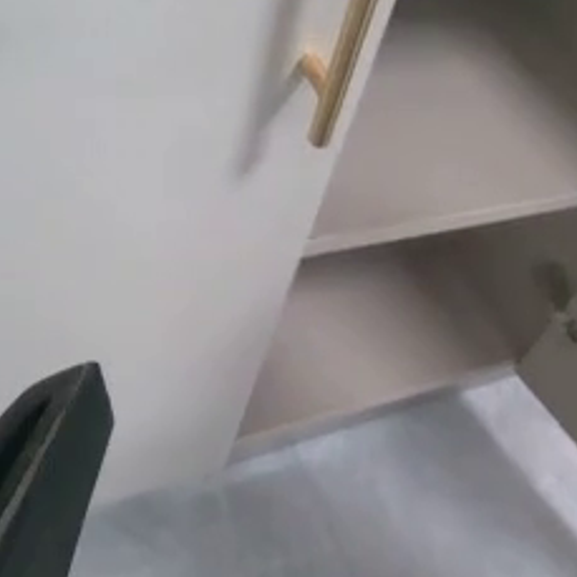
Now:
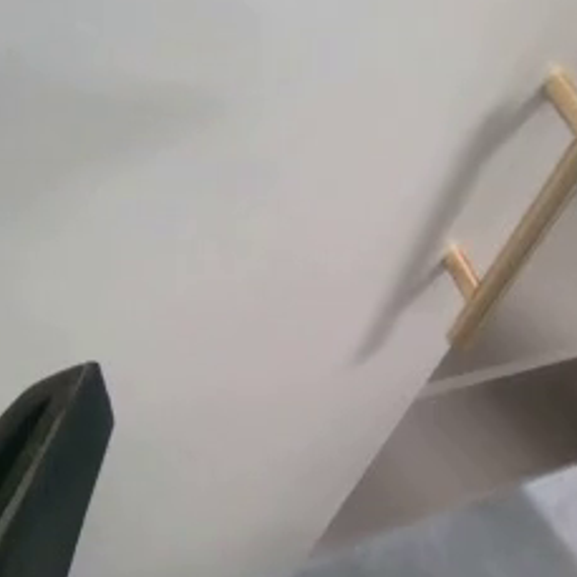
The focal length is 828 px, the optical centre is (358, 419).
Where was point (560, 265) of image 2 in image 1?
[463, 143]
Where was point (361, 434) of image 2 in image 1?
[262, 281]
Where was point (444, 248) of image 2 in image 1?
[296, 54]
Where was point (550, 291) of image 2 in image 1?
[451, 164]
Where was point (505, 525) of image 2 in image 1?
[443, 430]
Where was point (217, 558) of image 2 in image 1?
[140, 417]
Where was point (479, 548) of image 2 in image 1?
[418, 450]
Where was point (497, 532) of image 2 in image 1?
[436, 437]
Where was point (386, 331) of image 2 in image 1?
[258, 146]
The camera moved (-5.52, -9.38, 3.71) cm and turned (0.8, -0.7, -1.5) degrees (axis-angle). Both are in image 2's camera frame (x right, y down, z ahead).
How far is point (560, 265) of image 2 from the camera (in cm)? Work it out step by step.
Same point in image 1: (463, 143)
Lens distortion: small
With the camera's turn undone = (463, 143) rotated by (-0.8, 0.7, 1.5) degrees = (480, 158)
Parallax in y = 158 − 265 = -107 px
Pixels from centre = 158 − 419 = -261 px
Depth = (focal length × move down − pixels from centre × move ahead) / parallax = (828 × (-9.38) − (-261) × 3.71) / (-107) = (-7766.64 − (-968.31)) / (-107) = -6798.33 / (-107) = 63.5 cm
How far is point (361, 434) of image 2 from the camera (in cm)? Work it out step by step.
Same point in image 1: (262, 281)
Lens distortion: small
With the camera's turn undone = (262, 281) rotated by (-0.8, 0.7, 1.5) degrees = (276, 291)
Parallax in y = 291 − 434 = -143 px
Pixels from centre = 291 − 419 = -128 px
Depth = (focal length × move down − pixels from centre × move ahead) / parallax = (828 × (-9.38) − (-128) × 3.71) / (-143) = (-7766.64 − (-474.88)) / (-143) = -7291.76 / (-143) = 51.0 cm
